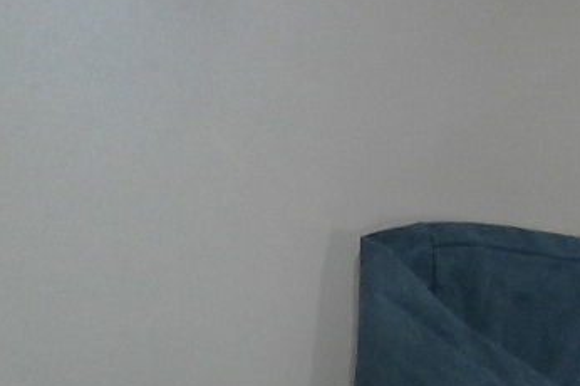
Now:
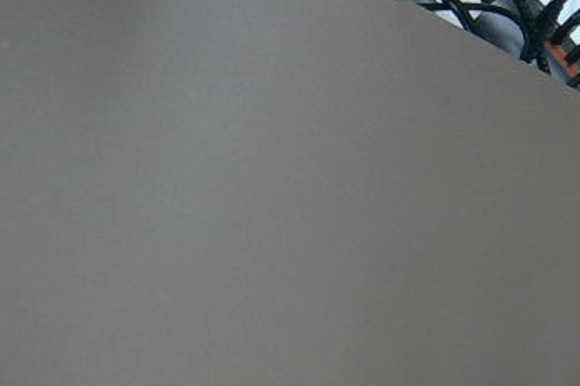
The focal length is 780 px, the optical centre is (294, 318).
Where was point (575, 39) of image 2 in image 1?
out of view
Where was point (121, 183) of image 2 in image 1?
out of view
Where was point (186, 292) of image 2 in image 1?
out of view
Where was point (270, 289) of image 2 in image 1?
out of view
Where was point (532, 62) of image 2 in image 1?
out of view
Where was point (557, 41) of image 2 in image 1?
out of view
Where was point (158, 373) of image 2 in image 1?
out of view
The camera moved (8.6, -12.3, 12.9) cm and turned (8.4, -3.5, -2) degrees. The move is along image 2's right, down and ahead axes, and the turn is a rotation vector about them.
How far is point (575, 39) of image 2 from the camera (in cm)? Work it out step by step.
In image 1: out of view, so can't triangulate
Depth ≈ 50.7 cm
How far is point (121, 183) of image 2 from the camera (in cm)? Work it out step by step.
In image 1: out of view, so can't triangulate
Depth ≈ 30.8 cm
